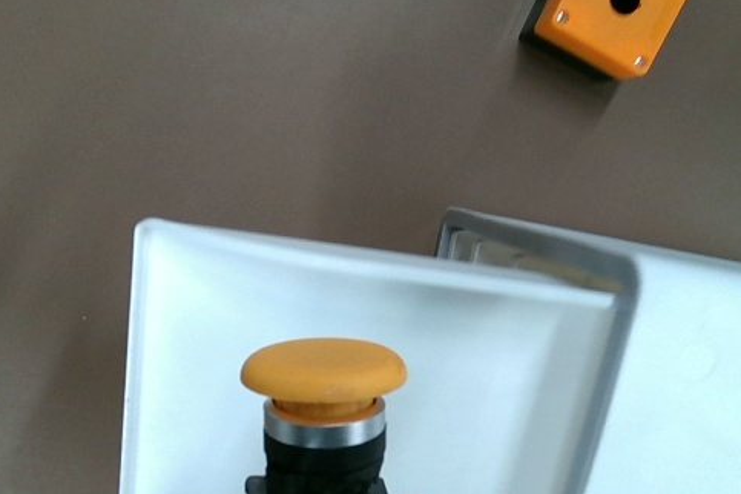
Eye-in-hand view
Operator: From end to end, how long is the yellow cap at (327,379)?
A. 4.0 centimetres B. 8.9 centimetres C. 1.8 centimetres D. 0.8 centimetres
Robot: A
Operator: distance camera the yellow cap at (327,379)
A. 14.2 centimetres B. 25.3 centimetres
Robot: A
